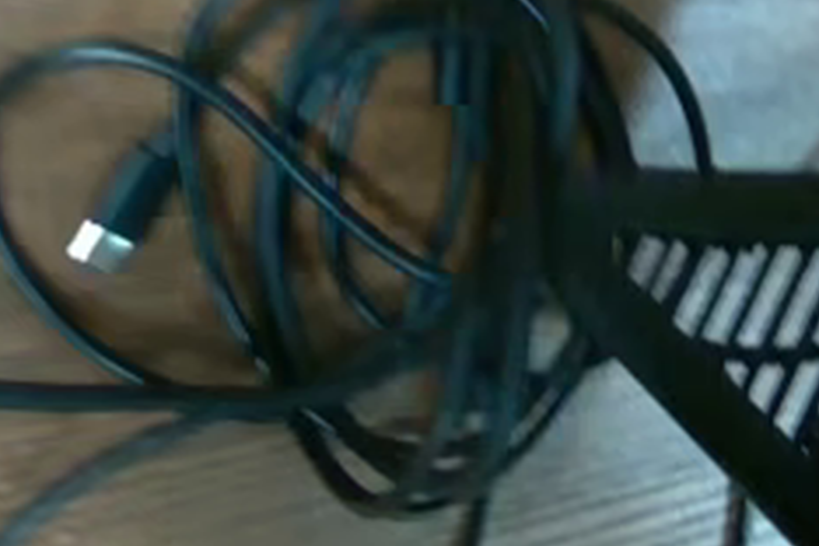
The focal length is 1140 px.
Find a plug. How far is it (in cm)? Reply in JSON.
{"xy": [141, 180], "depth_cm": 20.0}
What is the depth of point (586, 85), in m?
0.23
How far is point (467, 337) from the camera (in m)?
0.23
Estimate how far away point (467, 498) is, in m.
0.24
